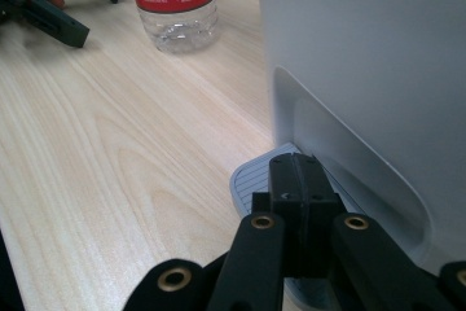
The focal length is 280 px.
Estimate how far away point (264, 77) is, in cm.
21.4
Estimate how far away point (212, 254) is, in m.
0.129
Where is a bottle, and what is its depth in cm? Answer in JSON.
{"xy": [179, 21], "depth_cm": 22.5}
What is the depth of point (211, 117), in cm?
18.7
